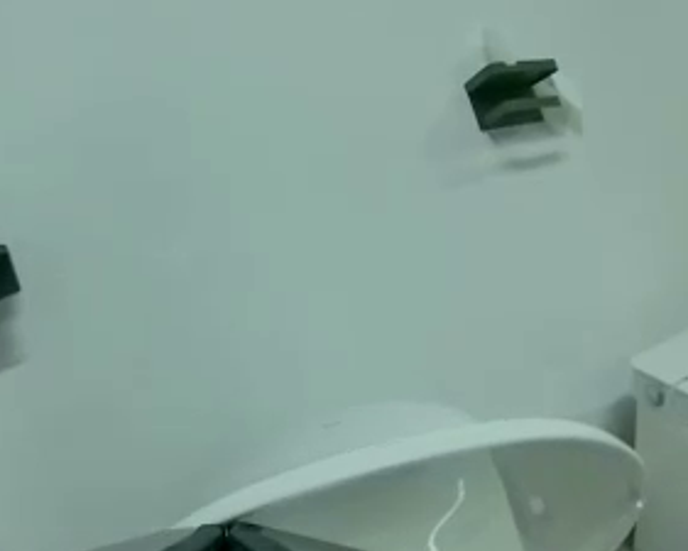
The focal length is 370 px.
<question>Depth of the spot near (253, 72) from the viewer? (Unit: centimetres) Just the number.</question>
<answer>64.0</answer>
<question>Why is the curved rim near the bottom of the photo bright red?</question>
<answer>The curved rim is white, not bright red.</answer>
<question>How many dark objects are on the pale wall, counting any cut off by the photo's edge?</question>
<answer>Two</answer>
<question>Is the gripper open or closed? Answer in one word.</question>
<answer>Closed</answer>
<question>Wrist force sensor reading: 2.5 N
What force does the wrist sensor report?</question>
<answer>2.5 N</answer>
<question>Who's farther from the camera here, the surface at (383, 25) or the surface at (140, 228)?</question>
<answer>surface at (383, 25)</answer>
